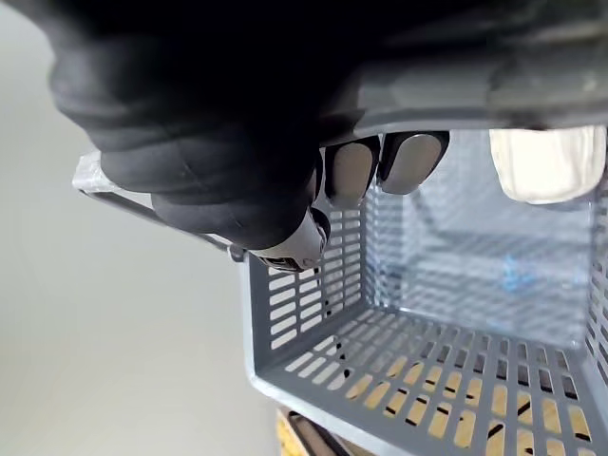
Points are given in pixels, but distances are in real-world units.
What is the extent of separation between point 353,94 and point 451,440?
23.1 cm

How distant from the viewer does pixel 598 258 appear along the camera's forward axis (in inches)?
9.60

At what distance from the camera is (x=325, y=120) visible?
0.213ft

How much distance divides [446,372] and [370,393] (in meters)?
0.072

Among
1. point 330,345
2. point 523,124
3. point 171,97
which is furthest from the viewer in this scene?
point 330,345

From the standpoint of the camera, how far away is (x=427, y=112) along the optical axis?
0.219 feet

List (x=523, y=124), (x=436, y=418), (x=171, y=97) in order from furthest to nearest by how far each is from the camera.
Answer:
(x=436, y=418) → (x=523, y=124) → (x=171, y=97)

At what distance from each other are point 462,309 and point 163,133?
0.343 m

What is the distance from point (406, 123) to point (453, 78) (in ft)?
0.050

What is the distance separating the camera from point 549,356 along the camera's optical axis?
0.811 feet

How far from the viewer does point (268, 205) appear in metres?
0.066

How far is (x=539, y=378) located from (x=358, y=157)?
26.4cm

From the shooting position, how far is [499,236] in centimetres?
29.5

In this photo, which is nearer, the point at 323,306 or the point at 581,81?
the point at 581,81

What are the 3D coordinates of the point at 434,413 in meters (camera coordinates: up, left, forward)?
(-0.132, -0.105, 0.216)

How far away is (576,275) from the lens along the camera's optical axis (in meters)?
0.259

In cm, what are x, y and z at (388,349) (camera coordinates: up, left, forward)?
(-11.2, -9.3, 29.1)

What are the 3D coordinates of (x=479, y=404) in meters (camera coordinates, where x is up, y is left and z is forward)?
(-0.127, -0.140, 0.218)

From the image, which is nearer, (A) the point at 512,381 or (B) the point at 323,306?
(A) the point at 512,381

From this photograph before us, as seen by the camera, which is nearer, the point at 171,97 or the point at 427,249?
the point at 171,97

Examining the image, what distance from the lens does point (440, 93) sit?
62 millimetres

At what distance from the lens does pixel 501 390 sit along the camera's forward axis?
227 mm

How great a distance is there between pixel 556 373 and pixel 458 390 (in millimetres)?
80
